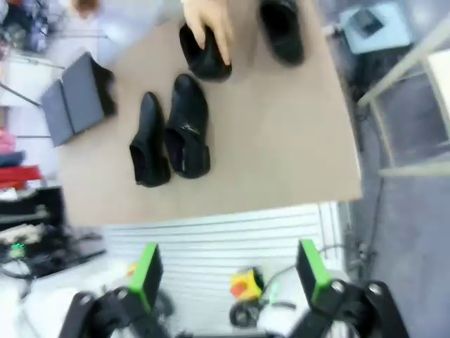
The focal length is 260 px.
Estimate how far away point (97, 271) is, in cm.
117.1
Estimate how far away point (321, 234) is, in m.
0.649
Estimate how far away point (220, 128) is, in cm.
61.7
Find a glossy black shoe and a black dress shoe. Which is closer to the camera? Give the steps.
Glossy black shoe: pixel (278, 14), depth ≈ 45.0 cm
Black dress shoe: pixel (188, 151), depth ≈ 57.6 cm
Compare the depths: 45.0 < 57.6
Closer to the camera: glossy black shoe
